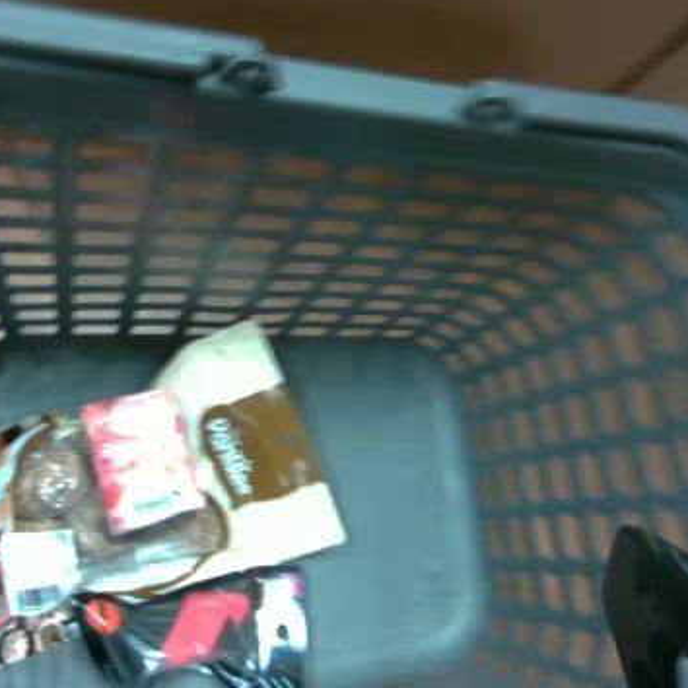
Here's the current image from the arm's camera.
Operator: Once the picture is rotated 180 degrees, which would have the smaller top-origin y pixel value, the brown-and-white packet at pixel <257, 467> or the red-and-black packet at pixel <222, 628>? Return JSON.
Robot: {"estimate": "the red-and-black packet"}
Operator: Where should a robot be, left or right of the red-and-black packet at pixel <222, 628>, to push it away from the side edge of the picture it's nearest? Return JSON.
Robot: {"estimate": "left"}
